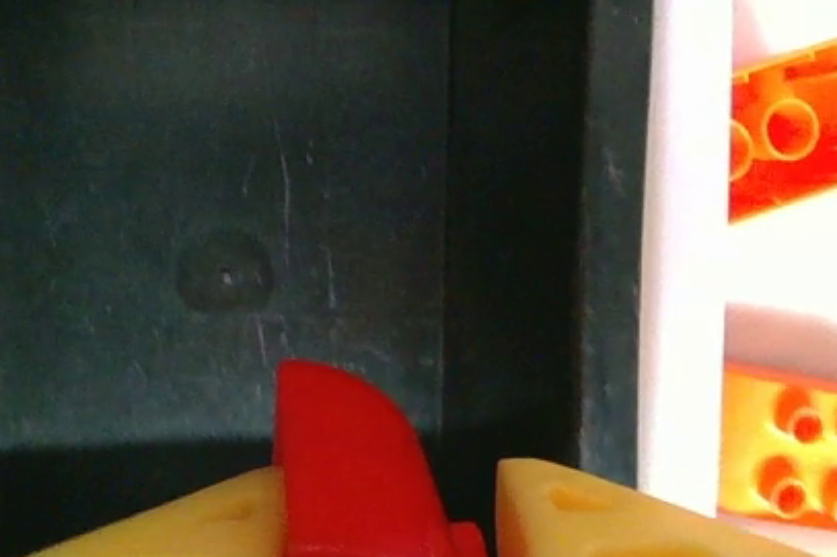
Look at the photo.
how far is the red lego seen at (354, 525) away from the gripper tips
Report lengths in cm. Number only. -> 2.4
